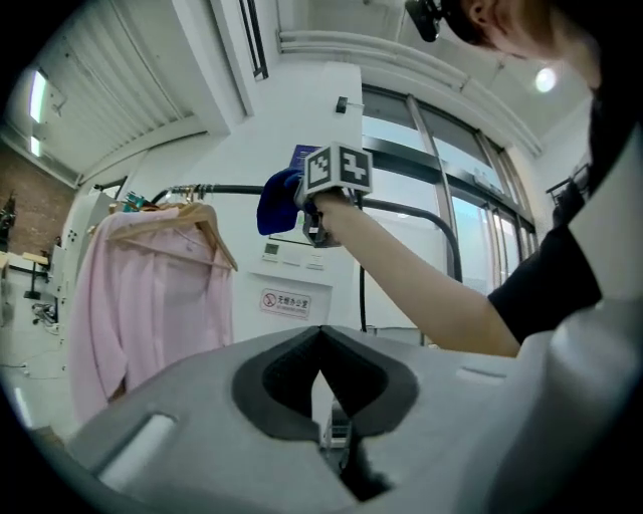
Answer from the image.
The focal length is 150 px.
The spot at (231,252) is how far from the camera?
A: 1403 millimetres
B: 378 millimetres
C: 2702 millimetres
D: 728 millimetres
D

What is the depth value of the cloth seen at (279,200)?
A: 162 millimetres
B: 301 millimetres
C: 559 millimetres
B

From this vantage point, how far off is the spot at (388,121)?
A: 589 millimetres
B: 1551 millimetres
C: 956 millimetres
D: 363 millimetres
B

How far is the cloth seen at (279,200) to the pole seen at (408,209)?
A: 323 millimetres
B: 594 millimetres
A

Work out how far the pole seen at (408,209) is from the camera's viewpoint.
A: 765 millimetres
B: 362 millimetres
B

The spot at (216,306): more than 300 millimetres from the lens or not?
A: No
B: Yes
B

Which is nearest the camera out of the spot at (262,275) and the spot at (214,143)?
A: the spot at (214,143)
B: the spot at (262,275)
B

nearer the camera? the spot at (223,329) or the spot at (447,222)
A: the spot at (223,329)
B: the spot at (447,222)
A

